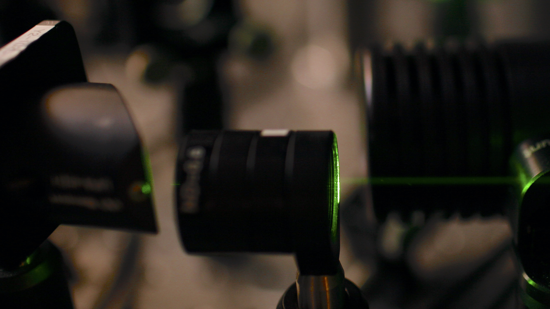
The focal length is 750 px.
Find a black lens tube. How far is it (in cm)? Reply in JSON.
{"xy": [261, 194], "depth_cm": 18.5}
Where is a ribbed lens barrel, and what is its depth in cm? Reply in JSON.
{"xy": [461, 120], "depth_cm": 23.2}
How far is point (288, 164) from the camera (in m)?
0.188
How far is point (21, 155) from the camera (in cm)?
18.6
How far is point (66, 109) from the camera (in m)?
0.190
